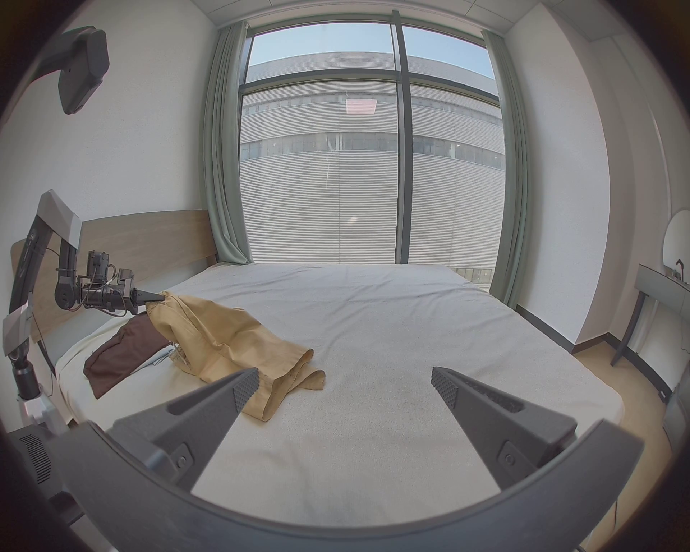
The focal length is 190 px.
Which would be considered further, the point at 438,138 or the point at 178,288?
the point at 438,138

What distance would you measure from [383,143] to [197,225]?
163.7 centimetres

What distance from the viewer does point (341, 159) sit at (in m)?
1.371

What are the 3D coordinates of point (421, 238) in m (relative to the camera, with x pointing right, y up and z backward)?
(0.625, 0.310, -1.439)

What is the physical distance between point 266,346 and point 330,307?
35.6 cm

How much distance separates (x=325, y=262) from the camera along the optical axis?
5.317ft

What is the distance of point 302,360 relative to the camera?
0.438 m

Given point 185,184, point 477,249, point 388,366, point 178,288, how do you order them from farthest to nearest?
point 477,249
point 185,184
point 178,288
point 388,366

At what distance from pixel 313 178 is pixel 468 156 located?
4.347 ft

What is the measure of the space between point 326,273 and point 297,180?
85.0 cm

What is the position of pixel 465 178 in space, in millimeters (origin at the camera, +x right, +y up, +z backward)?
(1011, 814, -1274)

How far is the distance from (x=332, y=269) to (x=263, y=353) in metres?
0.924

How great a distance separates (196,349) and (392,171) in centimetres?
164.5

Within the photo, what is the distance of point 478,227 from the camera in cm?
137.8

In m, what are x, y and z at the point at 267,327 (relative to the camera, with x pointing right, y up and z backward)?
(-0.267, -0.179, -0.604)

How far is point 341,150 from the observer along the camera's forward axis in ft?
4.416

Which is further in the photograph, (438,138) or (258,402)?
(438,138)

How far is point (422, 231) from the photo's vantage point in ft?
4.671

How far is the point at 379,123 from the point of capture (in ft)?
4.142

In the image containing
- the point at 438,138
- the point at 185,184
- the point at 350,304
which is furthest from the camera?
the point at 438,138

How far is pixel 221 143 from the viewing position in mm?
1120

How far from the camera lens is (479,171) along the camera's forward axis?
1.243m

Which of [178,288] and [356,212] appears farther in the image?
[356,212]
